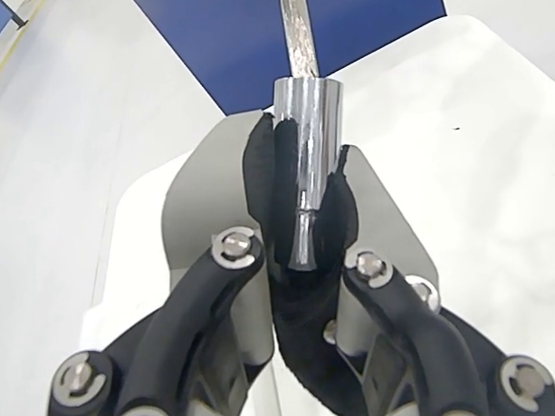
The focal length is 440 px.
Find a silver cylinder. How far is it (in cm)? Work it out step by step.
Pixel: (312, 102)
Edges: (307, 77), (307, 269)
Apparent size = 269 - 77 = 192 px
Real size ≈ 5.2 cm
Depth = focal length * real size / apparent size = 440 * 5.2 / 192 = 11.9 cm
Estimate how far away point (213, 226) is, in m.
0.10
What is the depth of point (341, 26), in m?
0.67
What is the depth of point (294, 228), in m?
0.11
